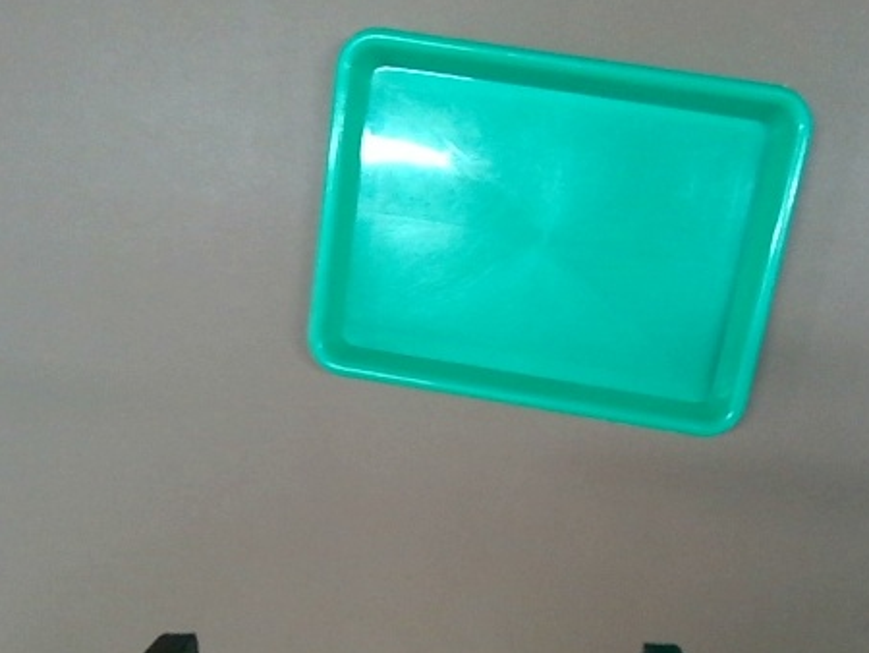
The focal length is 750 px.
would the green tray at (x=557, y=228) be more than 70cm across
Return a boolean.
False

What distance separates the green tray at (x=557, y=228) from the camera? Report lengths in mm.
About 567mm.

